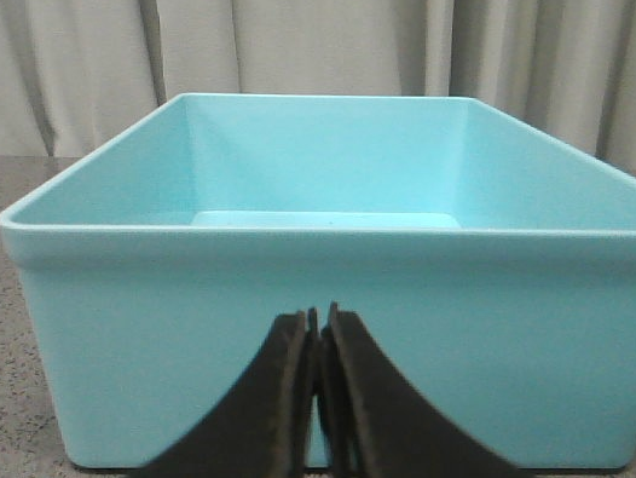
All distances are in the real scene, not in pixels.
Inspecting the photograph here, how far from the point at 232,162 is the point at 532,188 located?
0.802ft

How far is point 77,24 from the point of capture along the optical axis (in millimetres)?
618

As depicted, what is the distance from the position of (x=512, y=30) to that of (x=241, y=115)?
0.348 m

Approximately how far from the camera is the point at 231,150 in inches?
19.10

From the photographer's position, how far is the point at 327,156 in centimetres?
48.9

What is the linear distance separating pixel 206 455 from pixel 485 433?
0.583 feet

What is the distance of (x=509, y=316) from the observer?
201 millimetres

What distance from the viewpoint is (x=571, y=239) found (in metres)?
0.189

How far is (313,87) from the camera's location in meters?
0.658

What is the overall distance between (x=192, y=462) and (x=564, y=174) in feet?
0.928

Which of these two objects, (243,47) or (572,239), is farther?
(243,47)

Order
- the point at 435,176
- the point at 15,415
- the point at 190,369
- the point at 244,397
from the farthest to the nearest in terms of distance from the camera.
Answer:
the point at 435,176 > the point at 15,415 > the point at 190,369 > the point at 244,397

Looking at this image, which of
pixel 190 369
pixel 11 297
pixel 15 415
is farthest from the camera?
pixel 11 297

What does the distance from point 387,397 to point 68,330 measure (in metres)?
0.145

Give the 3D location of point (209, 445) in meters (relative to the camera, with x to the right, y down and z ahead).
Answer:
(-0.013, 0.024, 0.072)

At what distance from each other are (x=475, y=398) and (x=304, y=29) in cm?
51.2

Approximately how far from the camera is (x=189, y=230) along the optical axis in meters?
0.183

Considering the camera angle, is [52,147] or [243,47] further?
[52,147]

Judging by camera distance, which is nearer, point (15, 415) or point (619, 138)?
point (15, 415)

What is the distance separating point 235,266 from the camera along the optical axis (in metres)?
0.189

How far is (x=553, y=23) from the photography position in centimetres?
65.9

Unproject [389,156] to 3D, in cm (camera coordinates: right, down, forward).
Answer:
(6.0, -6.8, 48.9)

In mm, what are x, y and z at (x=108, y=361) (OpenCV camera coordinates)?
(-71, 41, 203)
